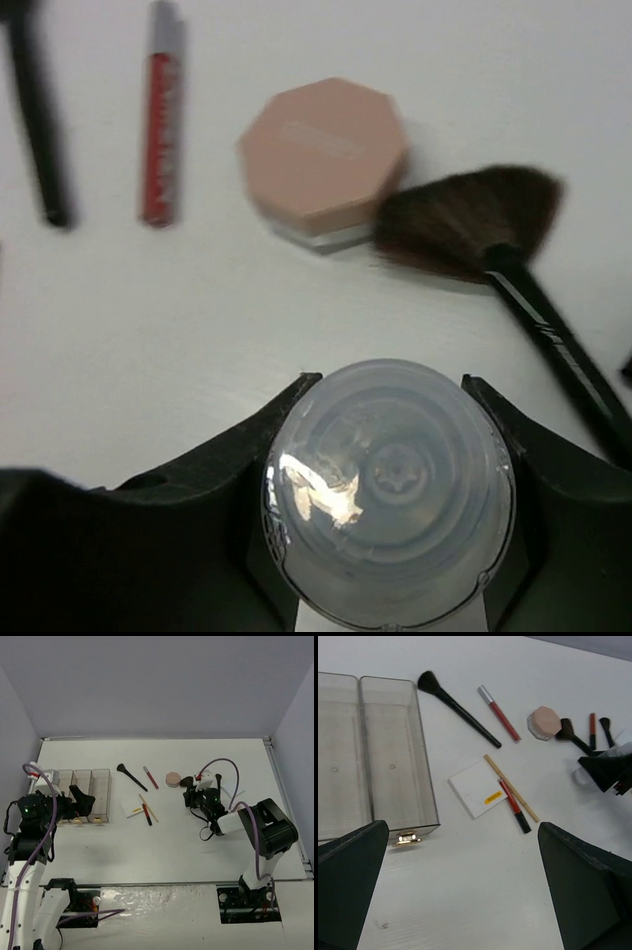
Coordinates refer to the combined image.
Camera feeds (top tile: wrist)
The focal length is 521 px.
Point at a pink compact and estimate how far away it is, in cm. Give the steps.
Location: (322, 156)
Opposite edges: (278, 226), (365, 87)
Size in the image = √((365 − 278)² + (226 − 87)²) = 164 px
True size ≈ 6.8 cm
Depth = focal length × true size ÷ size in the image = 521 × 6.8 ÷ 164 = 21.6 cm
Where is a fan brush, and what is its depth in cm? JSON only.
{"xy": [467, 225], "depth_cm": 19.7}
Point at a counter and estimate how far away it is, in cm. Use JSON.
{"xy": [171, 343], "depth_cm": 21.4}
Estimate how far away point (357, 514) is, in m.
0.06
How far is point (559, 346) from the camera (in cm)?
17.7
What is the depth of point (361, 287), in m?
0.21
